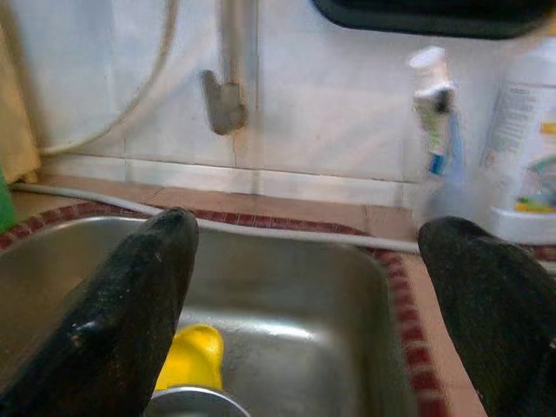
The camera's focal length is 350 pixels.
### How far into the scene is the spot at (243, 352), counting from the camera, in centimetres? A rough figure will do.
Maybe 42 centimetres.

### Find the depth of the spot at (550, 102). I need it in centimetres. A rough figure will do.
Its depth is about 32 centimetres.

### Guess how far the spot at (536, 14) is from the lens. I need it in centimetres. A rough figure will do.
33 centimetres, roughly.

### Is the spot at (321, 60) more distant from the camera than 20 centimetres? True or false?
True.

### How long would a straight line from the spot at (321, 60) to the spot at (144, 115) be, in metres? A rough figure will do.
0.24 metres or so.

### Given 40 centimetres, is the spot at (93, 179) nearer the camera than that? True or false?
False.

